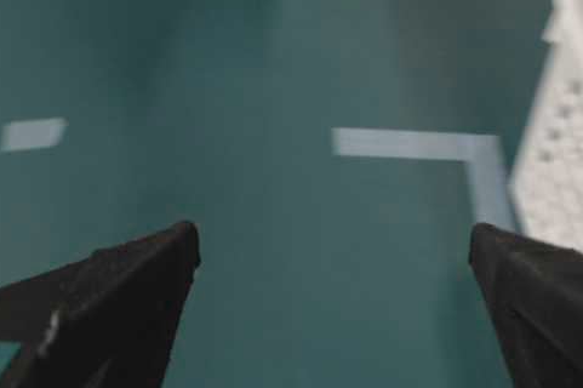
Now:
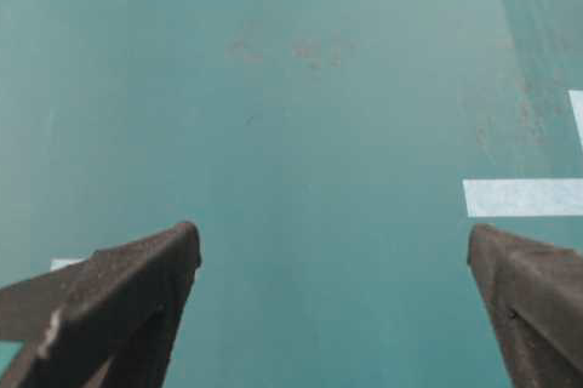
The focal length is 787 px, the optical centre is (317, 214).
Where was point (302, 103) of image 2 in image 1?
out of view
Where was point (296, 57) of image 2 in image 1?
out of view
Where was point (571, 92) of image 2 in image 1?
out of view
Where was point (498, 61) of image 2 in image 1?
out of view
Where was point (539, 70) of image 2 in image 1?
out of view
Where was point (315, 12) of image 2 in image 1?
out of view
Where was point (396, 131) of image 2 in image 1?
out of view
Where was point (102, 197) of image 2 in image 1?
out of view
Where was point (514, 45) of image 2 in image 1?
out of view
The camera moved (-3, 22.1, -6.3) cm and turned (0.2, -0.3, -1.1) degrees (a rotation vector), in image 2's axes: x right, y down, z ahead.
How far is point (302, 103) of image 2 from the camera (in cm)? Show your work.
Match in image 1: out of view, so can't triangulate
Depth ≈ 33.4 cm
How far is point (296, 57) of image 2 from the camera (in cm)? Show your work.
Match in image 1: out of view, so can't triangulate
Depth ≈ 34.8 cm
